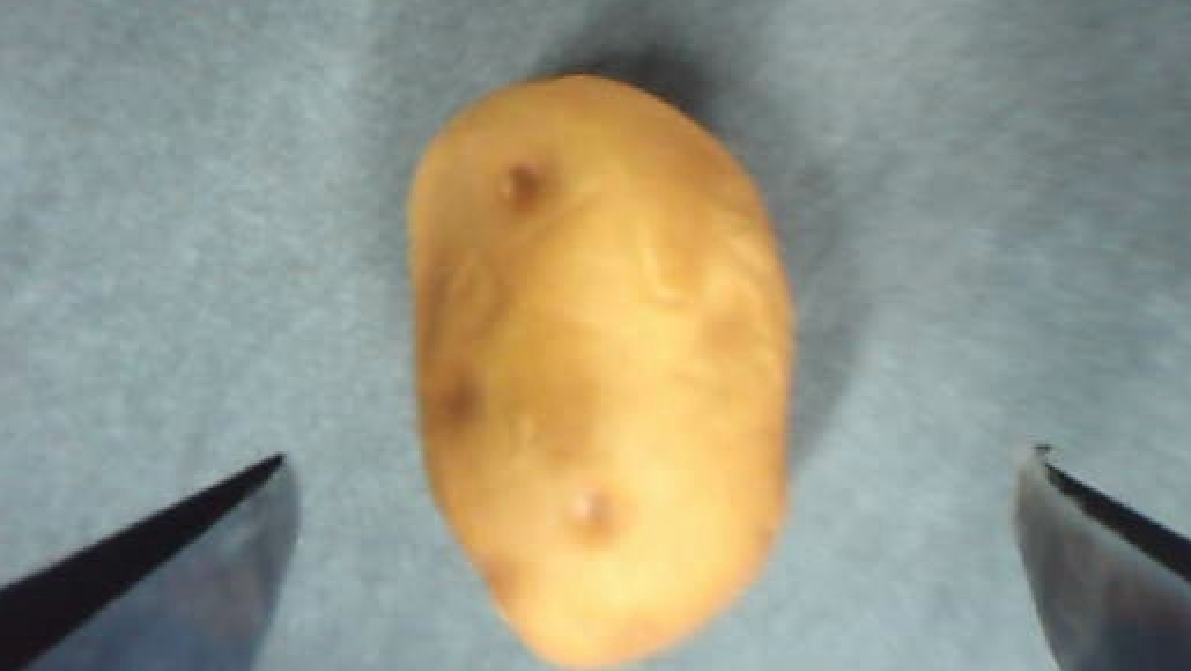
The distance between the camera and the potato comes out to 5.7 in.
The potato has a width of 2.2 in.
In real life, the potato is about 3.4 in long.
